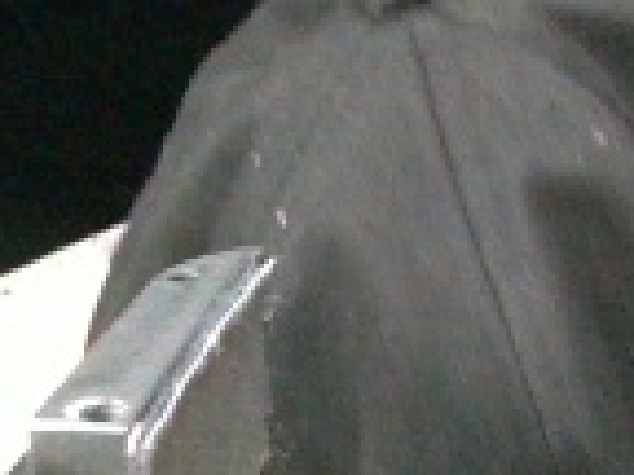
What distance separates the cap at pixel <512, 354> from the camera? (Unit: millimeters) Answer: ~163mm
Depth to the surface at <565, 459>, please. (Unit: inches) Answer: ~6.3in
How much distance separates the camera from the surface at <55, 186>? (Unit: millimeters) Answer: ~1228mm
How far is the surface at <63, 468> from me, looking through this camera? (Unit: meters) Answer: ~0.070m
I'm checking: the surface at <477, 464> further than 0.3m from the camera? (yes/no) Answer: No
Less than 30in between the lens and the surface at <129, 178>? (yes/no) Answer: No
